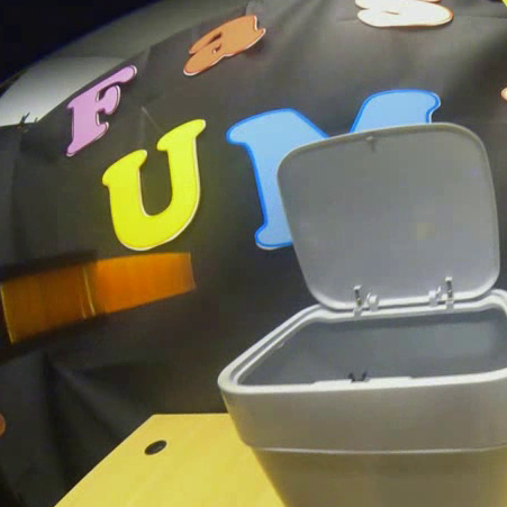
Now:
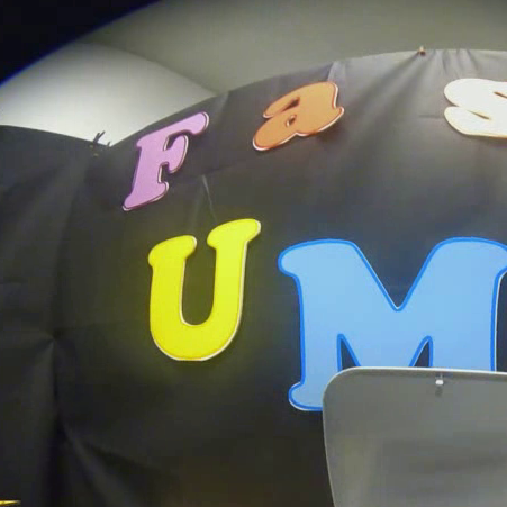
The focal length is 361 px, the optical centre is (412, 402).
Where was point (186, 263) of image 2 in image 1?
[140, 171]
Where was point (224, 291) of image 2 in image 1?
[180, 179]
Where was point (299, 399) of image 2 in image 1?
[266, 240]
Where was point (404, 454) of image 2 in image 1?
[357, 215]
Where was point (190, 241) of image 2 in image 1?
[140, 153]
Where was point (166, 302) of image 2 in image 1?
[127, 207]
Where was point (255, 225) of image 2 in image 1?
[200, 123]
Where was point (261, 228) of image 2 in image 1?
[206, 124]
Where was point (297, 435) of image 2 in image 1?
[274, 275]
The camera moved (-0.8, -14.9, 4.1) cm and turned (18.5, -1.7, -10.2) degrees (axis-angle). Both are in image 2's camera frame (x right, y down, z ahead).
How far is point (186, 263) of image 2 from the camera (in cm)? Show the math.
Same point in image 1: (140, 171)
Lens distortion: too large to triangulate
Depth ~ 55.3 cm
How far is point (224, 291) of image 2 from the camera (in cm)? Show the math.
Same point in image 1: (180, 179)
Lens distortion: too large to triangulate
Depth ~ 55.1 cm
